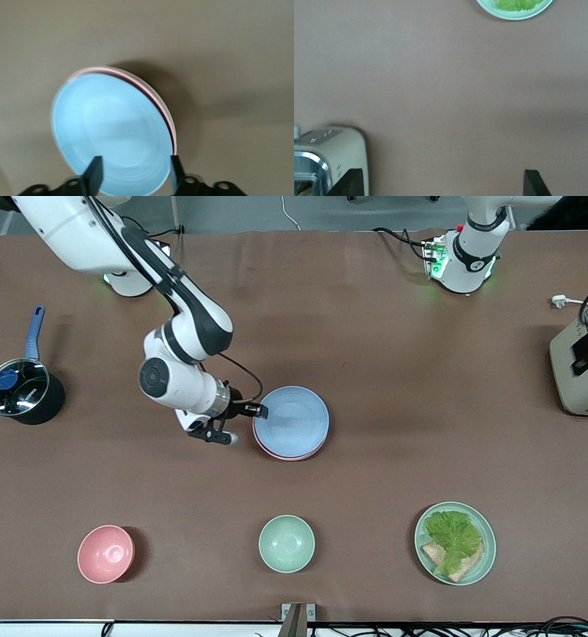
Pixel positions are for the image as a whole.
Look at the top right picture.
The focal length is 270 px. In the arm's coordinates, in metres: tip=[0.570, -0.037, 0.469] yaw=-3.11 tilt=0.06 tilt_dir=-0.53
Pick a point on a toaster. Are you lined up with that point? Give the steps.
Toaster: pixel (304, 171)
Spot straight below the gripper: (466, 98)
Gap right in the picture ≈ -0.292 m
Gap up in the picture ≈ -0.110 m
Picture right, in the arm's axes = (cos(yaw), sin(yaw)) = (cos(-3.11), sin(-3.11)) = (-1.000, -0.032)
Picture up, in the arm's axes = (-sin(yaw), cos(yaw)) = (0.032, -1.000)
Move = gap right · picture right + gap up · picture up = -0.292 · (-1.000, -0.032) + (-0.110) · (0.032, -1.000) = (0.288, 0.119) m
New position = tip + move = (0.570, -0.037) + (0.288, 0.119) = (0.858, 0.082) m
Distance to move = √(0.288² + 0.119²) = 0.312 m
Lined up (within 0.02 m)? 0.312 ≥ 0.02, so no
